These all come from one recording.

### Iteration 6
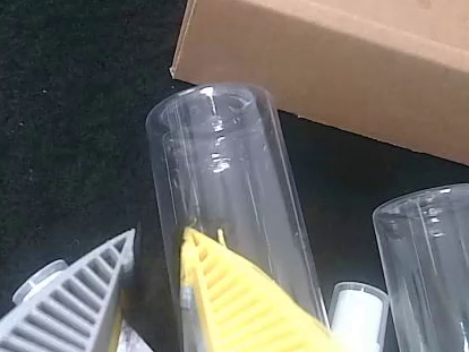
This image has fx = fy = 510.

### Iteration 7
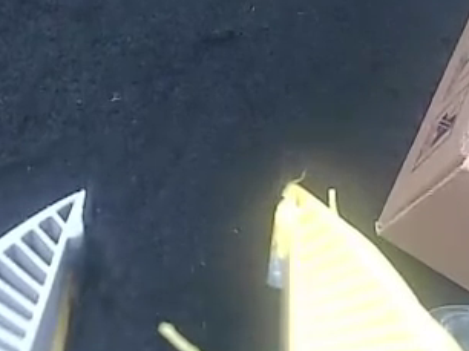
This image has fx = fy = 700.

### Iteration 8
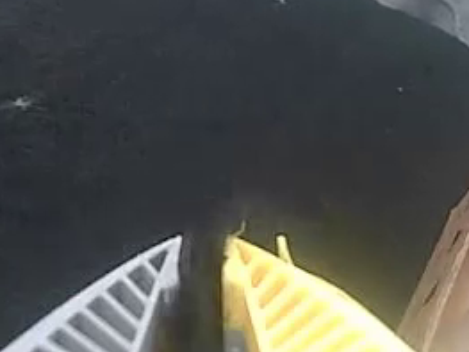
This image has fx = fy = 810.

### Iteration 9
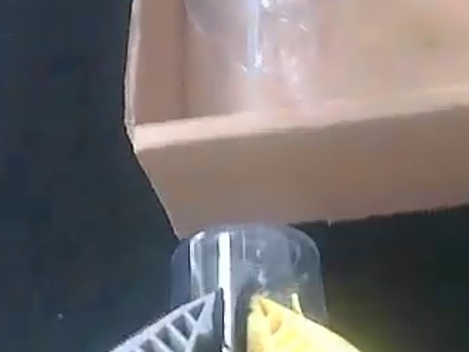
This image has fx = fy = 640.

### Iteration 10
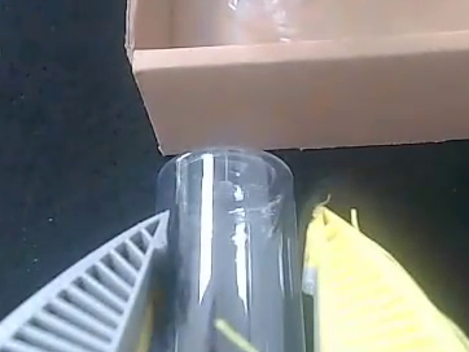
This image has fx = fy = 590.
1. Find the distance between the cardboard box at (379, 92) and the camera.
Its depth is about 18.0 cm.
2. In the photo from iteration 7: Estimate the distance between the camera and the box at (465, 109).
That's 19.7 cm.
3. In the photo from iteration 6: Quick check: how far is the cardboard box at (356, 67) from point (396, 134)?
Looks like 4.3 cm.
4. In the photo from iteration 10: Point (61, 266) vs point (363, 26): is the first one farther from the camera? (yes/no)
No.
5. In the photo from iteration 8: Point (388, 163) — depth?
Around 34.4 cm.
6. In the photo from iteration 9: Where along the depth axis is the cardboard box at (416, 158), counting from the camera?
18.0 cm.
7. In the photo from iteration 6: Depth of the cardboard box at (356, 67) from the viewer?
Estimated at 16.1 cm.
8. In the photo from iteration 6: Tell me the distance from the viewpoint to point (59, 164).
Around 17.4 cm.
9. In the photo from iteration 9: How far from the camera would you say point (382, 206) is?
Somewhere near 19.9 cm.
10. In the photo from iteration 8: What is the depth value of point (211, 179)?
Close to 29.8 cm.
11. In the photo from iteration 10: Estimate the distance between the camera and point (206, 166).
Close to 14.0 cm.
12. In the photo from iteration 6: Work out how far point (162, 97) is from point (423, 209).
My estimate is 9.8 cm.
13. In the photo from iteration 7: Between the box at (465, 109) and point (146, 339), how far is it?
About 10.6 cm.
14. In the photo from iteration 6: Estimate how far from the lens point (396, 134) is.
It's 19.4 cm away.
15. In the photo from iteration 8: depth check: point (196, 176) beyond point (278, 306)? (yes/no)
Yes.
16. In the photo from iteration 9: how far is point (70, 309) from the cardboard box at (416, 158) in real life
Best guess: 11.8 cm.
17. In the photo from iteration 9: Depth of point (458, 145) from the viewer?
Looks like 17.6 cm.
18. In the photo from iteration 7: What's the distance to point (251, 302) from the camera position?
Looks like 20.0 cm.
